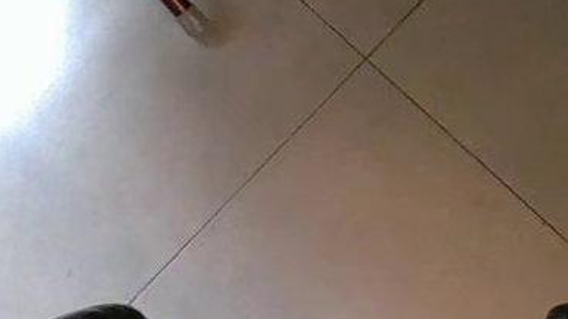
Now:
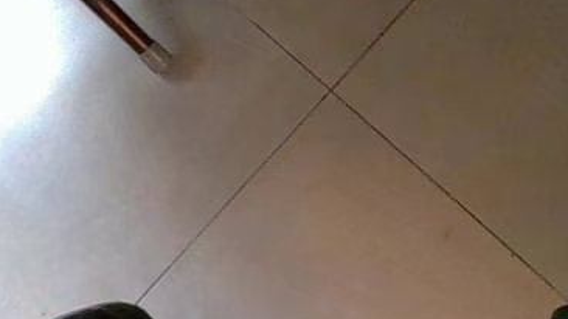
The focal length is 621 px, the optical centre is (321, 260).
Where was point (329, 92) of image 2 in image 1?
[364, 60]
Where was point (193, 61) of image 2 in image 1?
[228, 26]
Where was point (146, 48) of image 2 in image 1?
[183, 11]
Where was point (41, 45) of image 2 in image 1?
[75, 8]
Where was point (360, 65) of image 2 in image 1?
[396, 35]
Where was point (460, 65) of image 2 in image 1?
[495, 37]
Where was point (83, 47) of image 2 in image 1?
[118, 10]
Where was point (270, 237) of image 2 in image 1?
[302, 202]
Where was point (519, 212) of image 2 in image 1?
[551, 182]
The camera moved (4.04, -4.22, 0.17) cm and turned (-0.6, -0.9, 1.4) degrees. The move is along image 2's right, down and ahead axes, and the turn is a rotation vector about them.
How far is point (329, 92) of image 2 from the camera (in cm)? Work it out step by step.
Match in image 1: (364, 60)
Lens distortion: small
Without the rotation = (364, 60) rotated by (0.6, 0.9, -1.4) degrees = (369, 51)
Disparity in y = 51 − 92 = -41 px
Pixels from centre = 51 − 260 = -209 px
Depth = (focal length × move down − pixels from centre × move ahead) / disparity = (621 × (-4.22) − (-209) × 0.17) / (-41) = (-2620.62 − (-35.53)) / (-41) = -2585.09 / (-41) = 63.1 cm
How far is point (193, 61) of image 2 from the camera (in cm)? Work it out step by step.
Match in image 1: (228, 26)
Lens distortion: small
Without the rotation = (228, 26) rotated by (0.6, 0.9, -1.4) degrees = (232, 21)
Disparity in y = 21 − 61 = -40 px
Pixels from centre = 21 − 260 = -239 px
Depth = (focal length × move down − pixels from centre × move ahead) / disparity = (621 × (-4.22) − (-239) × 0.17) / (-40) = (-2620.62 − (-40.63)) / (-40) = -2579.99 / (-40) = 64.5 cm
